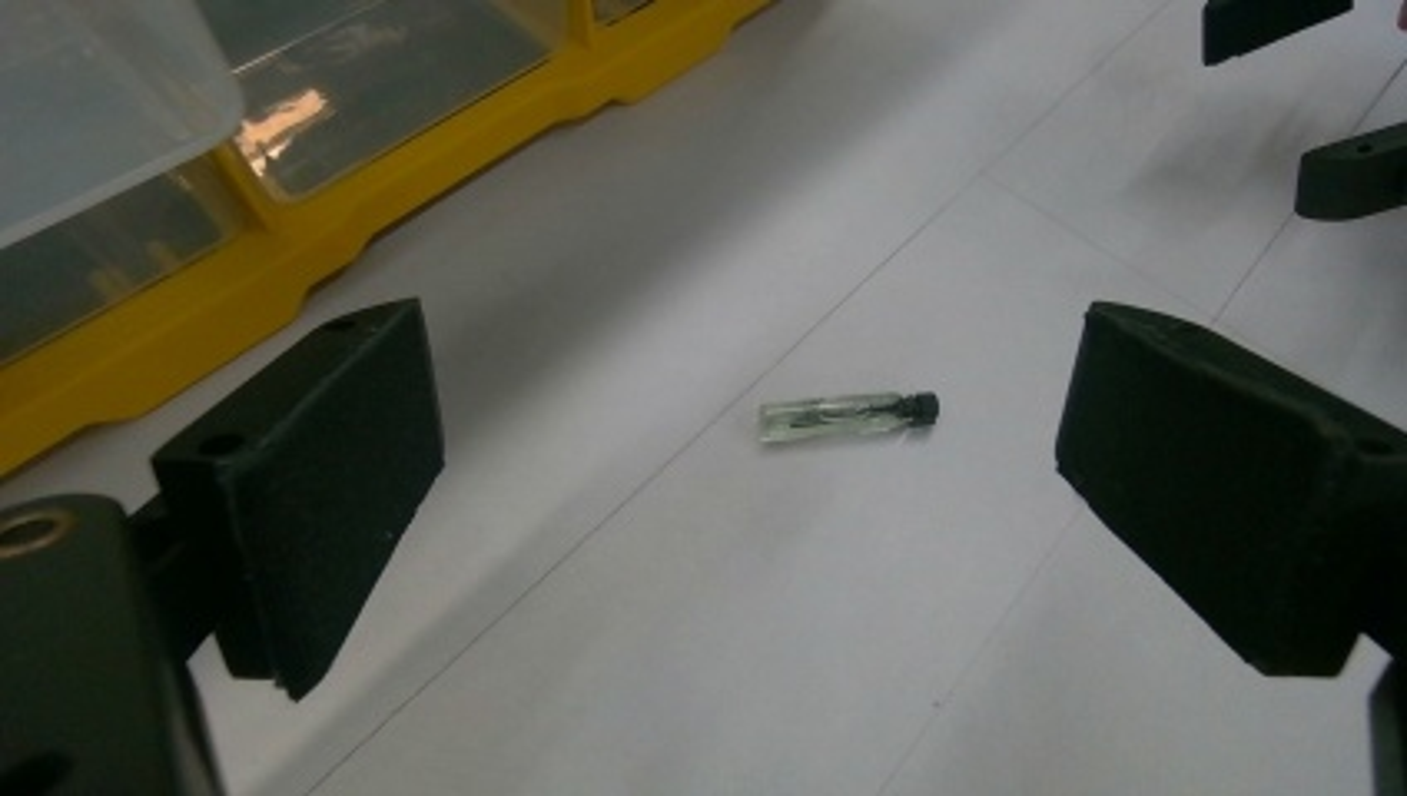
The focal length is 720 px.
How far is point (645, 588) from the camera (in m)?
0.184
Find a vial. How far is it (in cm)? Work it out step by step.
Location: (847, 412)
Edge pixels: (757, 424), (935, 409)
Size in the image = √((935 - 757)² + (424 - 409)²) = 179 px
Actual size ≈ 5.1 cm
Depth = focal length × actual size / size in the image = 720 × 5.1 / 179 = 20.5 cm
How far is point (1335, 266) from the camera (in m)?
0.254
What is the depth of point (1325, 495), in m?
0.062
